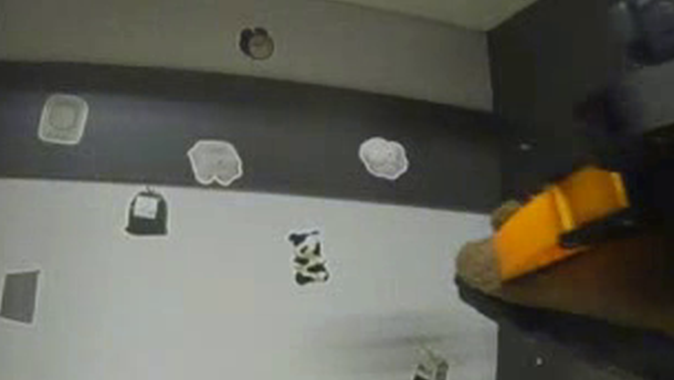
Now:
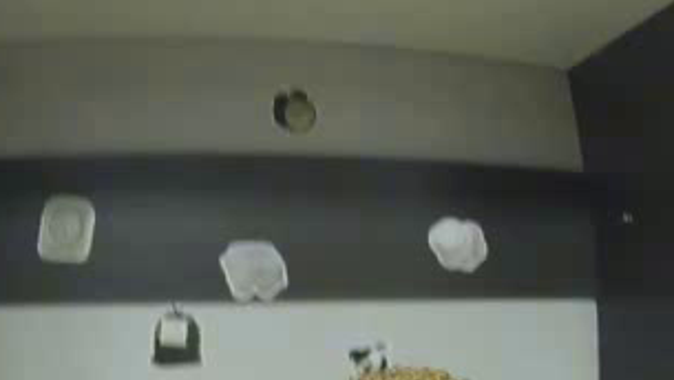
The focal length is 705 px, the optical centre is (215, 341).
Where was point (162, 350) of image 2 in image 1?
[135, 221]
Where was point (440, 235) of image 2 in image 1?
[370, 149]
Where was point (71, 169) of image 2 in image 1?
[70, 74]
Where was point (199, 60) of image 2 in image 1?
out of view
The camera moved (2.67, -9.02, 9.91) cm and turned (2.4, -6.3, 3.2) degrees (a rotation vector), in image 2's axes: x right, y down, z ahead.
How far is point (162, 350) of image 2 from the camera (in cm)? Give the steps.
In image 1: (135, 221)
Lens distortion: too large to triangulate
Estimated depth ≈ 47.3 cm
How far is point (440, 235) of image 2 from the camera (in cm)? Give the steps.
In image 1: (370, 149)
Lens distortion: too large to triangulate
Estimated depth ≈ 49.4 cm
